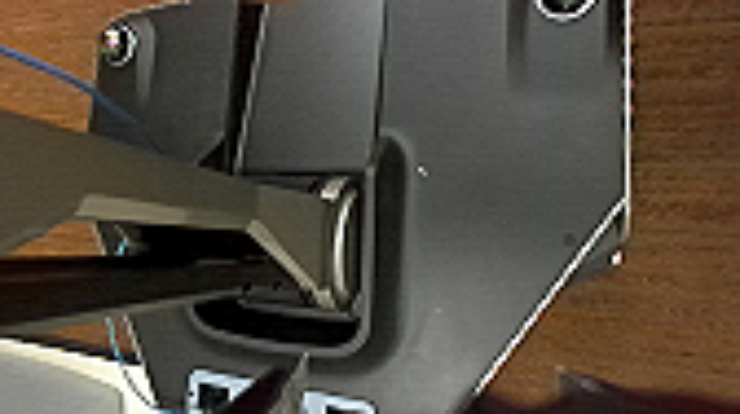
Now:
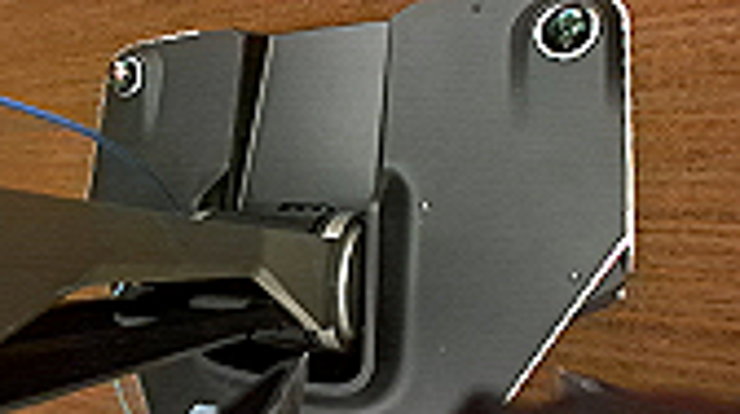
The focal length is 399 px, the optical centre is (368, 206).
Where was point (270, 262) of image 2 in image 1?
[265, 216]
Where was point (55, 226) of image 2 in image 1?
[47, 156]
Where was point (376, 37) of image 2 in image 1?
[372, 3]
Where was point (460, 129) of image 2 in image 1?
[457, 93]
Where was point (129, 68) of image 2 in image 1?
[121, 37]
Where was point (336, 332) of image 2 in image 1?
[332, 292]
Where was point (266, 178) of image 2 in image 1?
[262, 147]
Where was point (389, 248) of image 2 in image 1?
[386, 213]
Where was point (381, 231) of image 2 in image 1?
[376, 194]
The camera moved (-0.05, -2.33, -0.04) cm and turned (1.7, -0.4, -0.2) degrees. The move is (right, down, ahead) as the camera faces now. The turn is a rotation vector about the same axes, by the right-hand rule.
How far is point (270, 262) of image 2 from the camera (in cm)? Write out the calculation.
Same point in image 1: (265, 216)
Lens distortion: small
Without the rotation = (265, 216) rotated by (-1.7, 0.4, 0.2) degrees = (268, 227)
Shift in y = 227 - 262 = -35 px
Pixels from centre = 227 - 206 = 21 px
Depth = (focal length * move down - pixels from centre * move ahead) / shift = (399 * (-2.33) - 21 * (-0.04)) / (-35) = (-929.67 - (-0.84)) / (-35) = -928.83 / (-35) = 26.5 cm
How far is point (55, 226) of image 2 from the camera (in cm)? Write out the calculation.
Same point in image 1: (47, 156)
Lens distortion: small
Without the rotation = (47, 156) rotated by (-1.7, 0.4, 0.2) degrees = (53, 167)
Shift in y = 167 - 226 = -59 px
Pixels from centre = 167 - 206 = -39 px
Depth = (focal length * move down - pixels from centre * move ahead) / shift = (399 * (-2.33) - (-39) * (-0.04)) / (-59) = (-929.67 - 1.56) / (-59) = -931.23 / (-59) = 15.8 cm
